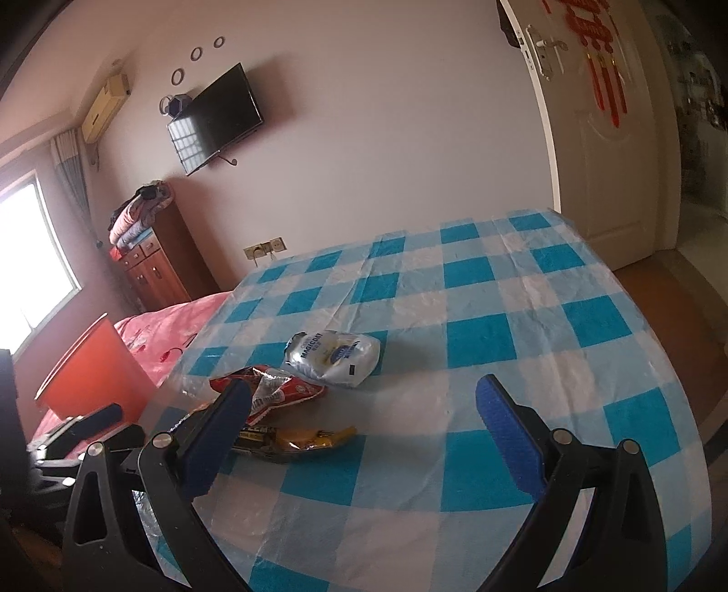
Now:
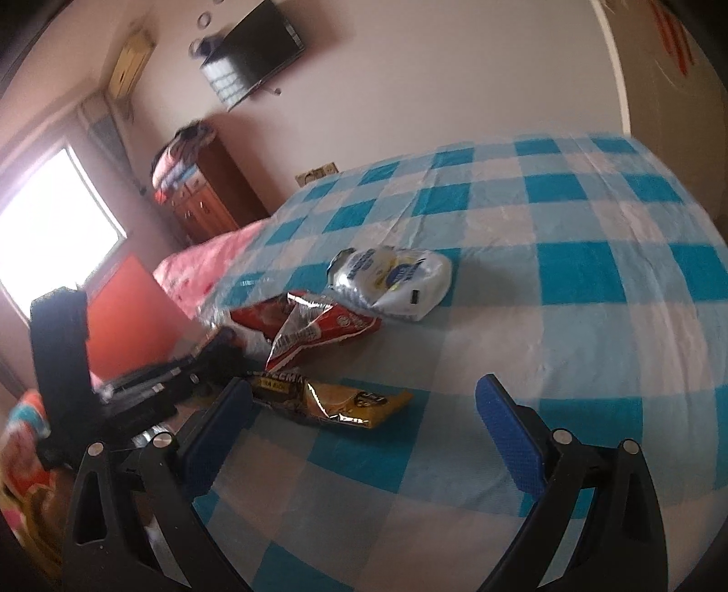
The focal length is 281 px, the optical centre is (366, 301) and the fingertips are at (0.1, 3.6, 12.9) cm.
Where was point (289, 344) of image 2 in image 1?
[262, 404]
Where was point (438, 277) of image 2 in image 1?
[369, 354]
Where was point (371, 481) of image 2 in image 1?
[330, 499]
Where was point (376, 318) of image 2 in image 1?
[324, 386]
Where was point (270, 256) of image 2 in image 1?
[231, 333]
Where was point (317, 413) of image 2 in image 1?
[290, 449]
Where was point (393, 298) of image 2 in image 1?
[336, 371]
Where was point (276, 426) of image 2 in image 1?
[253, 469]
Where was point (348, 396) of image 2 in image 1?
[312, 433]
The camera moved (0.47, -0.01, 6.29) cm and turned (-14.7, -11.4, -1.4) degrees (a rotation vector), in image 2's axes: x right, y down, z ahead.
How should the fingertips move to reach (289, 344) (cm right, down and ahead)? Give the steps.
In image 1: (262, 404)
Lens distortion: too large to triangulate
Depth by eye ≈ 14.9 cm
Right of the camera ≈ -4.3 cm
Down from the camera ≈ 2.3 cm
From the fingertips = (right, down, depth) - fingertips = (-4.3, 2.3, 14.9) - (0.1, 3.6, 12.9) = (-4.4, -1.3, 2.0) cm
Between the fingers? no
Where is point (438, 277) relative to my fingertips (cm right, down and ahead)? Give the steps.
In image 1: (369, 354)
Lens distortion: too large to triangulate
Depth by eye ≈ 16.2 cm
Right of the camera = (x - centre x) × depth / focal length = (438 - 366) × 16.2 / 281 = 4.2 cm
Down from the camera = (y - centre y) × depth / focal length = (277 - 301) × 16.2 / 281 = -1.4 cm
From the fingertips = (right, down, depth) - fingertips = (4.2, -1.4, 16.2) - (0.1, 3.6, 12.9) = (4.1, -5.0, 3.3) cm
Between the fingers? no
